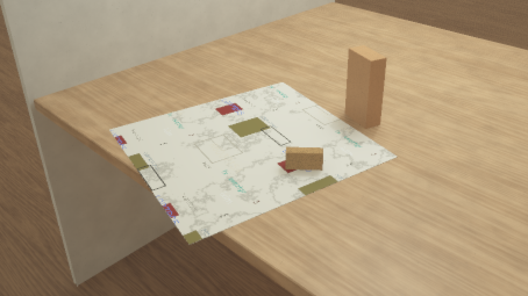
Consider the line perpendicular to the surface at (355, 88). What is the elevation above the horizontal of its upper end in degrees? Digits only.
0
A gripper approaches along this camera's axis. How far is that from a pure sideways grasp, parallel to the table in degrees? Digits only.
32
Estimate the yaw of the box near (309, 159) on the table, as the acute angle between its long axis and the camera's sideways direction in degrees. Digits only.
5
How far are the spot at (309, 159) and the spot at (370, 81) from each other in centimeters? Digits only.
22.0
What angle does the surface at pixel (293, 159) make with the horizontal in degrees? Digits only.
89
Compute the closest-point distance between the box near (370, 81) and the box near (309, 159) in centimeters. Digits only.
16.8
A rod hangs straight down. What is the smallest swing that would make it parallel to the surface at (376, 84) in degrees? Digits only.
0
